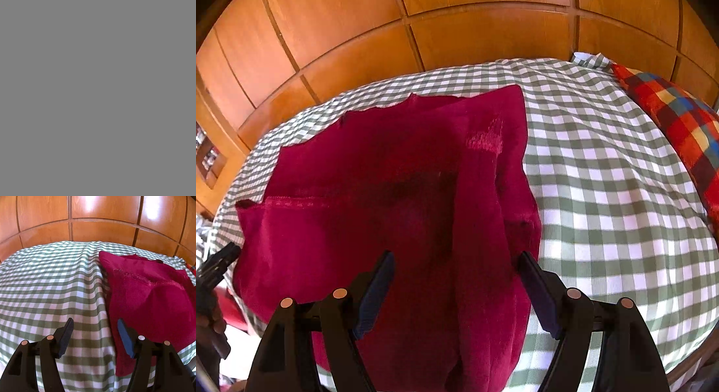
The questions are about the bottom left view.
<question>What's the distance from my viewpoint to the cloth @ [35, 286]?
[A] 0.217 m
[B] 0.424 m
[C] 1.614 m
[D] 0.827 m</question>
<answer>A</answer>
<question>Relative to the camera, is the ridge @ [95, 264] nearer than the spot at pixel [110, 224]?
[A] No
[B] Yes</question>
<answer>B</answer>
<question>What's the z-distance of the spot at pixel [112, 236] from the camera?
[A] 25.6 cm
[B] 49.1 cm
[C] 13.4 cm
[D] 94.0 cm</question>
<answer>B</answer>
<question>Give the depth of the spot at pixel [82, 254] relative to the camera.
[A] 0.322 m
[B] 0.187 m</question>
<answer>A</answer>
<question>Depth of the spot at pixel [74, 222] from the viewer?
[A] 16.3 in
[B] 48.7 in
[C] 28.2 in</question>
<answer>A</answer>
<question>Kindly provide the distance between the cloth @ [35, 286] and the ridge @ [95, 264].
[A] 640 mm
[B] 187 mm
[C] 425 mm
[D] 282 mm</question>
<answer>B</answer>
